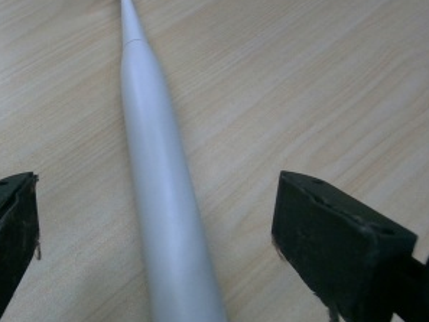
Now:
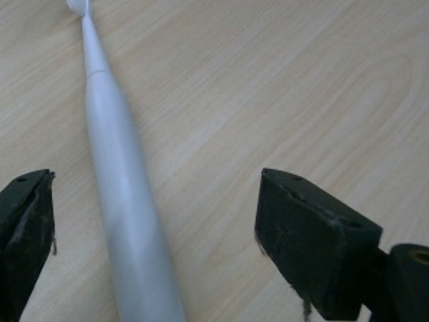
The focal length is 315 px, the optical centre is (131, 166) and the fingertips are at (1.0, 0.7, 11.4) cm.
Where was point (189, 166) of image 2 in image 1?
[222, 137]
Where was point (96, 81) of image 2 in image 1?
[133, 50]
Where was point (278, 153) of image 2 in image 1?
[313, 131]
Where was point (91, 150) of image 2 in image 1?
[125, 120]
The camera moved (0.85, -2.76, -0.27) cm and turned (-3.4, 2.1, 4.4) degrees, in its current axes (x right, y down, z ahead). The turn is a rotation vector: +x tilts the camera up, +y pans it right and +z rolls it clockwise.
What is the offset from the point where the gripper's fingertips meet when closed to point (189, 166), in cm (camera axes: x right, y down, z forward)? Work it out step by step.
Same point in image 1: (222, 137)
Lens distortion: small
Corrected for the turn = (222, 137) rotated by (3.4, -2.1, -4.4) degrees = (207, 112)
Disparity in y = 112 − 166 = -54 px
Pixels from centre = 112 − 166 = -54 px
Depth = (focal length × move down − pixels from centre × move ahead) / disparity = (315 × (-2.76) − (-54) × (-0.27)) / (-54) = (-869.4 − 14.58) / (-54) = -883.98 / (-54) = 16.4 cm
Right of the camera = (x − centre x) × depth / focal length = (189 − 131) × 16.4 / 315 = 3.0 cm
Down from the camera = (y − centre y) × depth / focal length = (166 − 166) × 16.4 / 315 = 0.0 cm
From the fingertips = (right, down, depth) − fingertips = (3.0, 0.0, 16.4) − (1.0, 0.7, 11.4) = (2.0, -0.7, 5.0) cm
Is that point where the fingertips would close? no
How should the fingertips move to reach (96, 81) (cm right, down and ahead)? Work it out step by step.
Same point in image 1: (133, 50)
Lens distortion: small
Corrected for the turn = (133, 50) rotated by (3.4, -2.1, -4.4) degrees = (112, 29)
Disparity in y = 29 − 81 = -52 px
Pixels from centre = 29 − 166 = -137 px
Depth = (focal length × move down − pixels from centre × move ahead) / disparity = (315 × (-2.76) − (-137) × (-0.27)) / (-52) = (-869.4 − 36.99) / (-52) = -906.39 / (-52) = 17.4 cm
Right of the camera = (x − centre x) × depth / focal length = (96 − 131) × 17.4 / 315 = -1.9 cm
Down from the camera = (y − centre y) × depth / focal length = (81 − 166) × 17.4 / 315 = -4.7 cm
From the fingertips = (right, down, depth) − fingertips = (-1.9, -4.7, 17.4) − (1.0, 0.7, 11.4) = (-2.9, -5.4, 6.0) cm
Is that point where the fingertips would close? no
